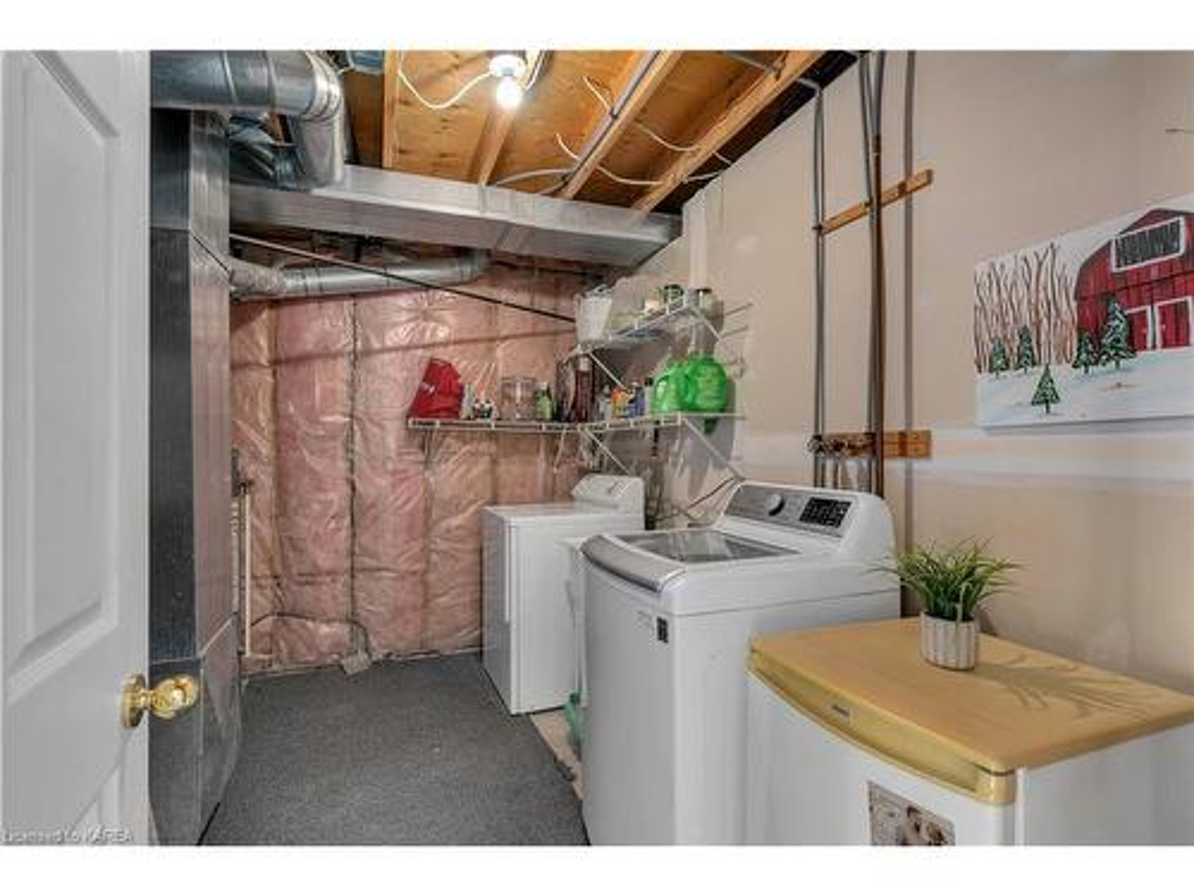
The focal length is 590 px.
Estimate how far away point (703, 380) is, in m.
2.42
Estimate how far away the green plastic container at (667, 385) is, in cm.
248.2
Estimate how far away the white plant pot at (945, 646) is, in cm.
112.9
